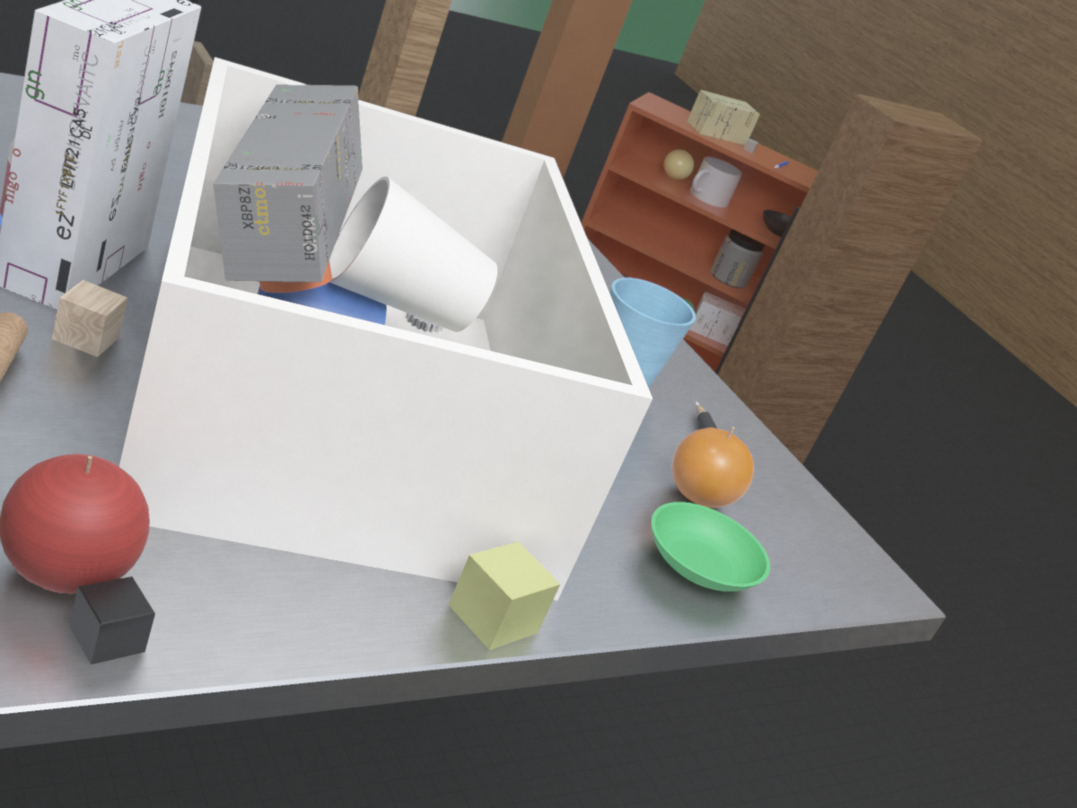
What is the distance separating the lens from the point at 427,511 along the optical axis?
79.7 cm

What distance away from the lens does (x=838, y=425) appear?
11.140 ft

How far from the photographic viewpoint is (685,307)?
1.159 m

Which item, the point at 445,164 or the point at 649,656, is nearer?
the point at 649,656

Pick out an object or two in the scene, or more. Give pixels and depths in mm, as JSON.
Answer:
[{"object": "bowl", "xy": [709, 547], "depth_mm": 974}, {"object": "block", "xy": [111, 619], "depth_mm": 654}]

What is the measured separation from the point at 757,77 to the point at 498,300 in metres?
4.938

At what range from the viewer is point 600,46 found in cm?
301.9

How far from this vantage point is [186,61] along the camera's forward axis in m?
0.982

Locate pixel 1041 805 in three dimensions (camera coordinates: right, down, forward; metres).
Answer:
(0.929, 0.742, 2.294)

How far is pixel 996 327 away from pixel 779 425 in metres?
2.234

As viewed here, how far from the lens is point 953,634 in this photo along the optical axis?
2693 mm

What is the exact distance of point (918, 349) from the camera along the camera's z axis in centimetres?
413.5

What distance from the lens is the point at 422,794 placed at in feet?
5.914

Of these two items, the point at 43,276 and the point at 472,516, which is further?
the point at 43,276

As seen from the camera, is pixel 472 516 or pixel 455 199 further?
pixel 455 199

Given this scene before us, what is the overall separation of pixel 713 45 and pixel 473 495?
562.1 cm

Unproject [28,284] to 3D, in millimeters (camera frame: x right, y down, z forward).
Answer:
(-383, -90, 932)

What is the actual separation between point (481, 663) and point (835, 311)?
6.076 ft
